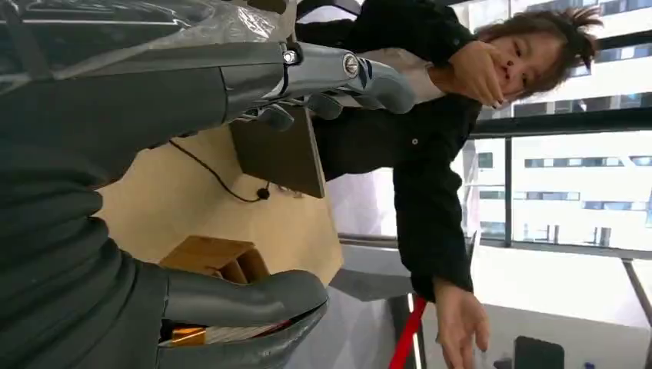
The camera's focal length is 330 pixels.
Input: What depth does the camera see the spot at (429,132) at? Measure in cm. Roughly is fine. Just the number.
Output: 77
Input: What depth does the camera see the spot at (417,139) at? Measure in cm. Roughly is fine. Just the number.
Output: 78
